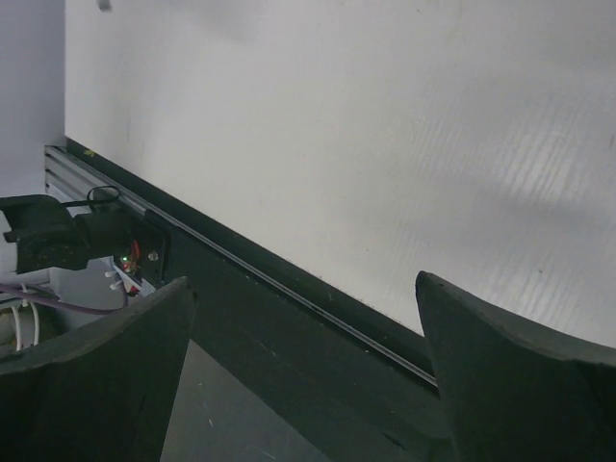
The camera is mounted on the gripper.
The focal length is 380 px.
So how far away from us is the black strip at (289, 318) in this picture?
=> Estimated at 369 millimeters.
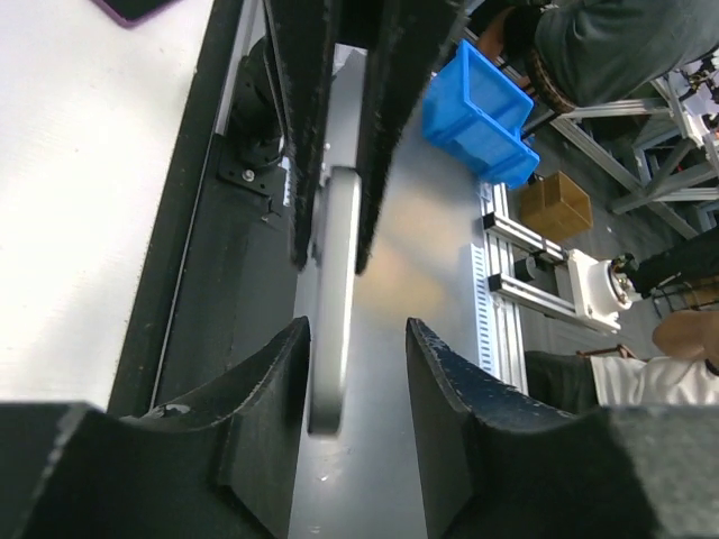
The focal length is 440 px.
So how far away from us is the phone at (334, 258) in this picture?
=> Estimated at 110 millimeters.
